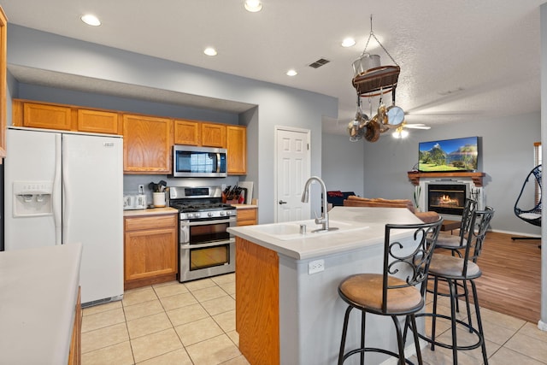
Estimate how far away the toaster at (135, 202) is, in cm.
369.7
